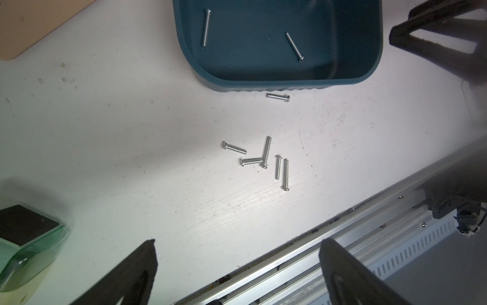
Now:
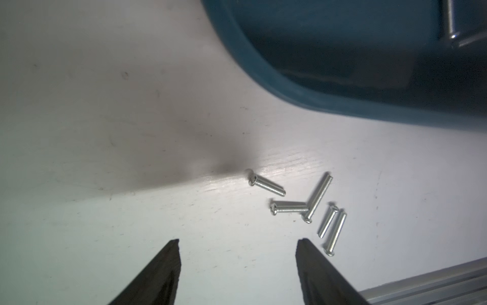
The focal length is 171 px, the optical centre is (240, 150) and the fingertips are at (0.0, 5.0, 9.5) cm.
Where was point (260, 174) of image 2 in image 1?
[229, 143]
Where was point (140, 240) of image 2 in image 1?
[163, 200]
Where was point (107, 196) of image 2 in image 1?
[142, 171]
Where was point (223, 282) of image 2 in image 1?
[222, 227]
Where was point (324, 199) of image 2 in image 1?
[271, 153]
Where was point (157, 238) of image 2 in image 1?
[174, 196]
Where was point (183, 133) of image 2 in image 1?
[183, 126]
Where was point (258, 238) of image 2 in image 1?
[238, 187]
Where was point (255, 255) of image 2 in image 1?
[239, 201]
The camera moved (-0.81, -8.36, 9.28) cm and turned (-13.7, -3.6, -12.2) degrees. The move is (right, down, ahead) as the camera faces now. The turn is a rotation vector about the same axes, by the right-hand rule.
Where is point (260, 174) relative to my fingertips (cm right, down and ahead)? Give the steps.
Match in image 1: (229, 143)
Lens distortion: small
Without the rotation = (229, 143) rotated by (13.7, 3.6, 12.2) degrees = (246, 100)
Parallax in y = 100 - 174 = -74 px
Pixels from centre = 100 - 150 = -50 px
Depth = (focal length * move down - pixels from centre * move ahead) / parallax = (171 * (-8.36) - (-50) * 9.28) / (-74) = (-1429.56 - (-464)) / (-74) = -965.56 / (-74) = 13.0 cm
Right of the camera = (x - centre x) * depth / focal length = (260 - 240) * 13.0 / 171 = 1.5 cm
Down from the camera = (y - centre y) * depth / focal length = (174 - 150) * 13.0 / 171 = 1.8 cm
Offset = (right, down, depth) - fingertips = (1.5, 1.8, 13.0) - (0.0, 5.0, 9.5) = (1.5, -3.2, 3.5) cm
Between the fingers? no
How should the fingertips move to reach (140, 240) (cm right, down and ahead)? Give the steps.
Match in image 1: (163, 200)
Lens distortion: small
Without the rotation = (163, 200) rotated by (13.7, 3.6, 12.2) degrees = (173, 142)
Parallax in y = 142 - 240 = -98 px
Pixels from centre = 142 - 150 = -8 px
Depth = (focal length * move down - pixels from centre * move ahead) / parallax = (171 * (-8.36) - (-8) * 9.28) / (-98) = (-1429.56 - (-74.24)) / (-98) = -1355.32 / (-98) = 13.8 cm
Right of the camera ~ -8.1 cm
Down from the camera ~ 6.9 cm
Offset = (right, down, depth) - fingertips = (-8.1, 6.9, 13.8) - (0.0, 5.0, 9.5) = (-8.1, 1.9, 4.3) cm
Between the fingers? no
